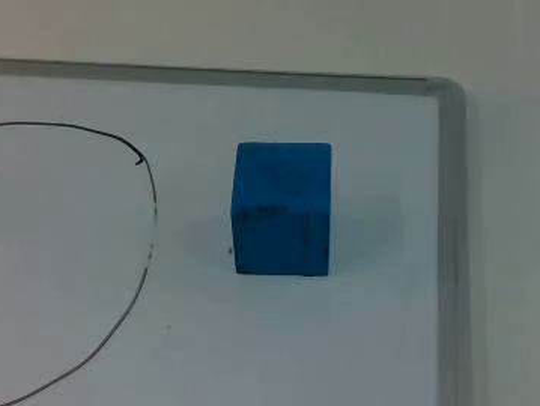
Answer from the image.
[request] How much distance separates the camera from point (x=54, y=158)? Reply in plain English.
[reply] The depth is 0.549m.
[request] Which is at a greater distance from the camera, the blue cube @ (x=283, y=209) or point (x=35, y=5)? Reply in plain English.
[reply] Point (x=35, y=5) is deeper.
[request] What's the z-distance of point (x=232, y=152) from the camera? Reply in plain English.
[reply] Somewhere near 0.546m.
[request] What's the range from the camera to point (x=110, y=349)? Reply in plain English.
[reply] The depth is 0.448m.
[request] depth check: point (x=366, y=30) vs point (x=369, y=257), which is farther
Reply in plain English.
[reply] Point (x=366, y=30), I'd say.
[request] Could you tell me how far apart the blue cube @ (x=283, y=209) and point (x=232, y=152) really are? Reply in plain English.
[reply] Roughly 0.115m.
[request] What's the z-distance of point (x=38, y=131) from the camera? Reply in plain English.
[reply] 0.567m from the camera.
